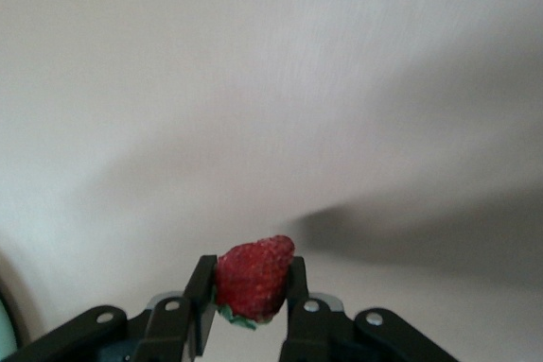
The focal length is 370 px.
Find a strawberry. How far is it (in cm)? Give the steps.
Location: (251, 273)
Opposite edges: (241, 325), (258, 240)
Apparent span = sqrt((258 - 241)^2 + (325 - 240)^2) = 87 px
True span: about 3.2 cm
Distance = focal length * true span / apparent span = 370 * 3.2 / 87 = 13.6 cm
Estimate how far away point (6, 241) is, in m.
0.329
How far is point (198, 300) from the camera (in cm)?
12.5
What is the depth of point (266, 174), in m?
0.194
